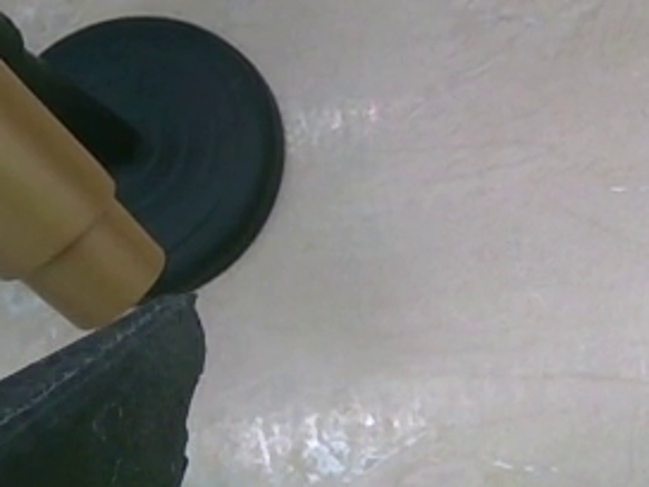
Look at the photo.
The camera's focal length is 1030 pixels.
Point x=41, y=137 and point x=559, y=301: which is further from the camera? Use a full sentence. Of point x=41, y=137 and point x=559, y=301, the one sitting further away is point x=559, y=301.
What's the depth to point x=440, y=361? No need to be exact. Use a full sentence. The camera sees point x=440, y=361 at a depth of 369 mm.
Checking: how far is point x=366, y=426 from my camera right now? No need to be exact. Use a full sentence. Point x=366, y=426 has a depth from the camera of 372 mm.
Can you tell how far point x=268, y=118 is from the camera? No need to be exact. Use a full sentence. Along the camera's viewing axis, point x=268, y=118 is 392 mm out.
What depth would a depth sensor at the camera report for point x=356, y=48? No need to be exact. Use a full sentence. The range from the camera to point x=356, y=48 is 400 mm.
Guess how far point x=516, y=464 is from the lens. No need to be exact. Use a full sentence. The camera depth at point x=516, y=464 is 356 mm.
